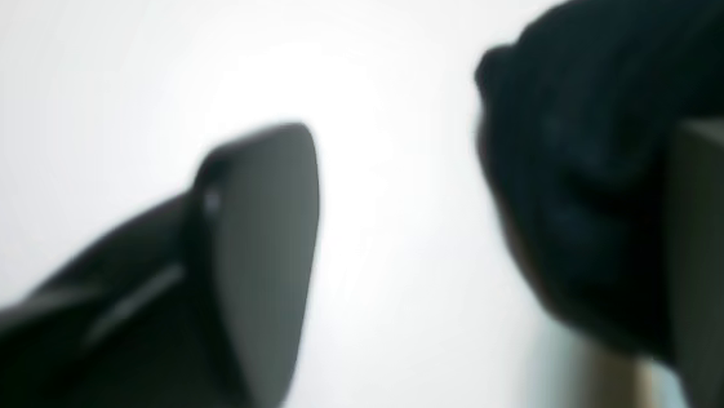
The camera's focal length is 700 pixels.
Along the camera's viewing axis, point (350, 156) is 12.6 cm out.
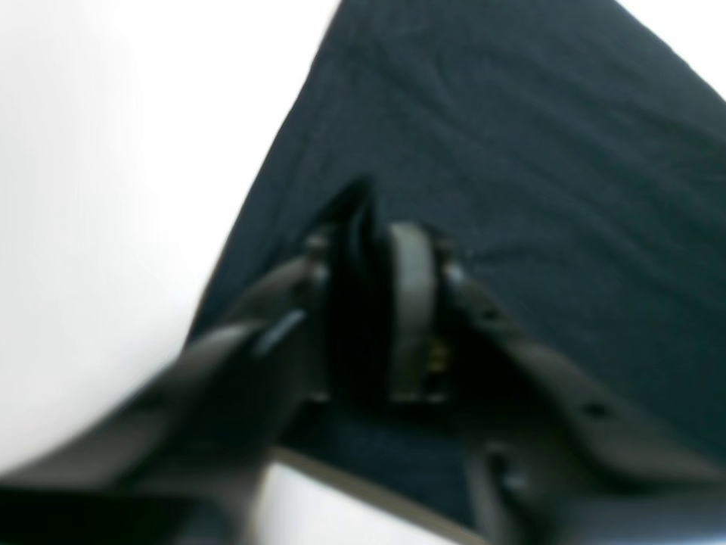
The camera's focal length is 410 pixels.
Along the camera's viewing axis, point (28, 160) is 14.1 cm out.
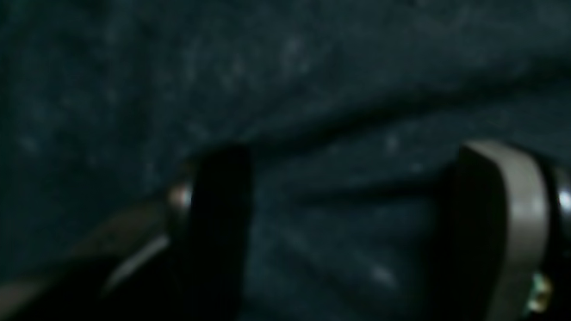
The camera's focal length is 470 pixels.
Along the camera's viewing axis, point (483, 161) is 8.6 cm out.
